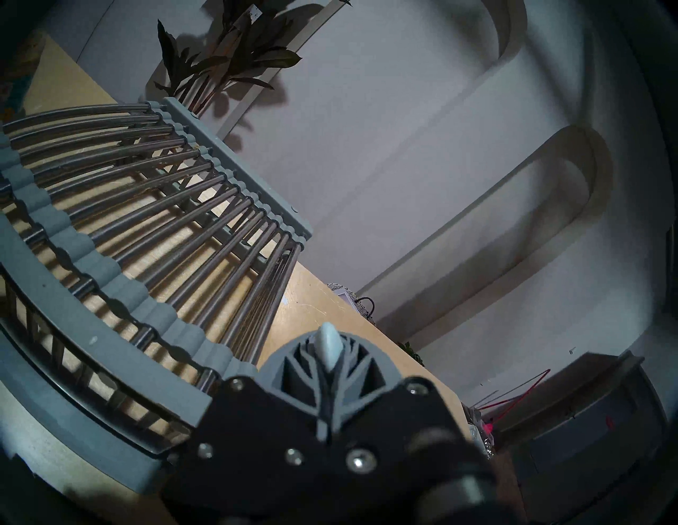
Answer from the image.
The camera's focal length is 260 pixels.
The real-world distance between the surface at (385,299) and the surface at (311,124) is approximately 1.36 meters.
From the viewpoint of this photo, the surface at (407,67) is 1.29 meters away.
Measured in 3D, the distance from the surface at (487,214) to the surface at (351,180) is 0.97 meters.
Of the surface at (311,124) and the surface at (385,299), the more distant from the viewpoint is the surface at (385,299).
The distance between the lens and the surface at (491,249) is 1.81 meters.
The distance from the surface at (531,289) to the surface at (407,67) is 1.72 meters.
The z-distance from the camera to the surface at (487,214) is 1.68 meters.
